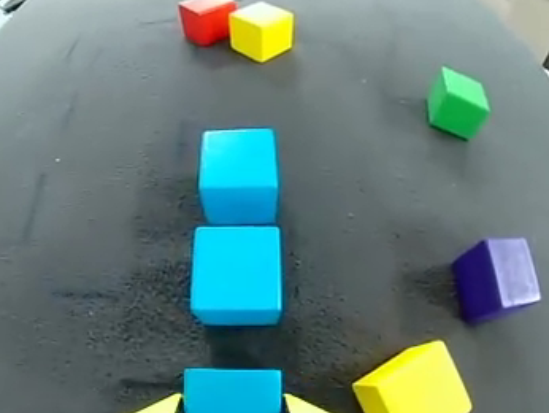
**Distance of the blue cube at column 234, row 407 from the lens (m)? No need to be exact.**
About 0.09 meters.

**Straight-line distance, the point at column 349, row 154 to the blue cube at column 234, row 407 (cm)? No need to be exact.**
About 14 centimeters.

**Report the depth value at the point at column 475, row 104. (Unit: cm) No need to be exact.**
About 17 centimeters.

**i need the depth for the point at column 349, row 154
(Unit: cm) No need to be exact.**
About 18 centimeters.

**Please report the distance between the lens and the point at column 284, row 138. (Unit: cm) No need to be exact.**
About 18 centimeters.

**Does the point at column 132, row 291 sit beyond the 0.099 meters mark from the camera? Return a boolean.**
True

